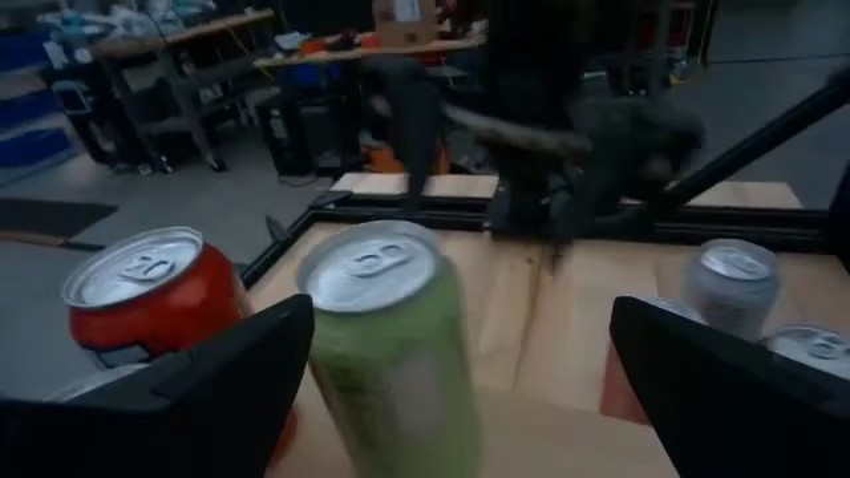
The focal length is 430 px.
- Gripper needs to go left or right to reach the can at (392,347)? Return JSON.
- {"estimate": "left"}
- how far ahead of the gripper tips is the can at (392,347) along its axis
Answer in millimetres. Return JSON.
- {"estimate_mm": 20}
